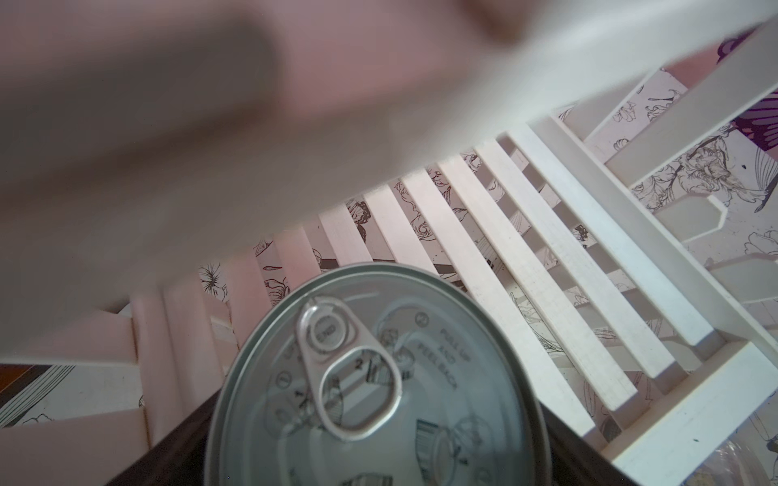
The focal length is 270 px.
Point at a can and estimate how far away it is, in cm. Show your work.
Position in the image: (377, 389)
Edge pixels: (228, 374), (524, 374)
Size in the image = 524 - 228 = 296 px
Real size ≈ 7.0 cm
Distance from the camera = focal length × real size / size in the image = 270 × 7.0 / 296 = 6.4 cm
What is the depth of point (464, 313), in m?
0.070
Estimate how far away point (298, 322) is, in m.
0.068
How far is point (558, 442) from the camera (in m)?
0.065
